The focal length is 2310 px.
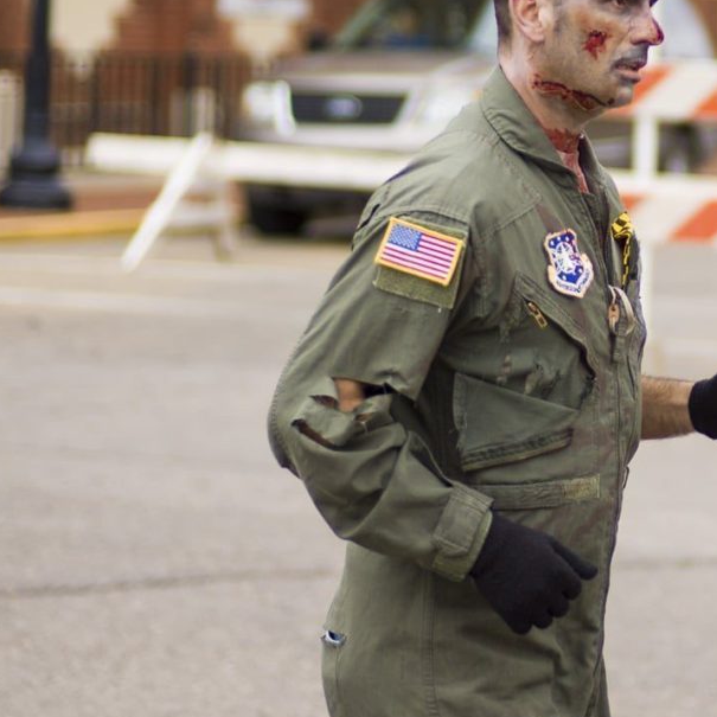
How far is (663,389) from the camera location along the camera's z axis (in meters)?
3.32

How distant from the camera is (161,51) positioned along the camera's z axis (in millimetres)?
24767

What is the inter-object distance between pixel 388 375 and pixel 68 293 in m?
10.6

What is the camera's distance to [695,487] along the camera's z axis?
27.6ft

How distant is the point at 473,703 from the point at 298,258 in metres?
13.0

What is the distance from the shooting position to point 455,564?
2745mm

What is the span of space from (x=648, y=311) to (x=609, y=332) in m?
9.18

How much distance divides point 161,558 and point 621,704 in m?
1.81

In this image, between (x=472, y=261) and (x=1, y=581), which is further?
(x=1, y=581)

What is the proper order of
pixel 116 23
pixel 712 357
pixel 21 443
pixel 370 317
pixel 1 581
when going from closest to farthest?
pixel 370 317, pixel 1 581, pixel 21 443, pixel 712 357, pixel 116 23

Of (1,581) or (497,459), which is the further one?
(1,581)

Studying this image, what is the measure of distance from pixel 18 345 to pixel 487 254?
335 inches

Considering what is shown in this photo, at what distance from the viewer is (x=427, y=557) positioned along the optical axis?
2.75m

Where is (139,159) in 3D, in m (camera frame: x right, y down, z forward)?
(-1.43, -1.30, 14.98)

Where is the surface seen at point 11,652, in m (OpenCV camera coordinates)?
(-0.90, 0.76, 5.99)

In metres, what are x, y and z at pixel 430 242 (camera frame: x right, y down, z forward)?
(0.09, -0.14, 2.79)

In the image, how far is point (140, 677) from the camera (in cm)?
583

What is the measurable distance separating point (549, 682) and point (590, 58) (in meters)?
0.80

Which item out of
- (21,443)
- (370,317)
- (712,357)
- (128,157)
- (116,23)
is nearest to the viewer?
(370,317)

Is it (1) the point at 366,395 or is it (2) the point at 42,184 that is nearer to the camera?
(1) the point at 366,395

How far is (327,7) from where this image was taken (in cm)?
2779

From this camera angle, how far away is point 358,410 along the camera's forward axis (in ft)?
9.05

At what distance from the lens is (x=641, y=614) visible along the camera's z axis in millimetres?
6569
